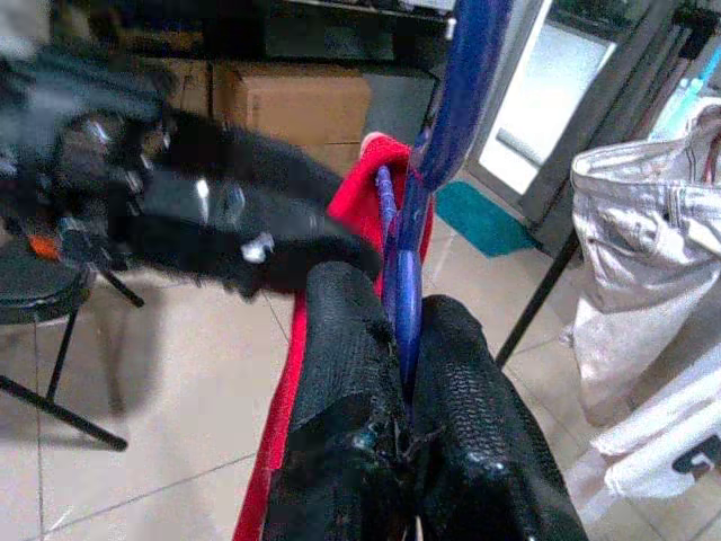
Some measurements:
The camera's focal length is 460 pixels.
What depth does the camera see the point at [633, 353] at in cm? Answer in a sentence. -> That's 53.5 cm.
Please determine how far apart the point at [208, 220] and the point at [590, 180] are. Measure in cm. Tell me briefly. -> Roughly 56.5 cm in a straight line.
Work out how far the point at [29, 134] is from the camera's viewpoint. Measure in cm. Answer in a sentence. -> It's 10.2 cm away.
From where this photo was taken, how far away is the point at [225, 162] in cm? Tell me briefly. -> 14.3 cm from the camera.
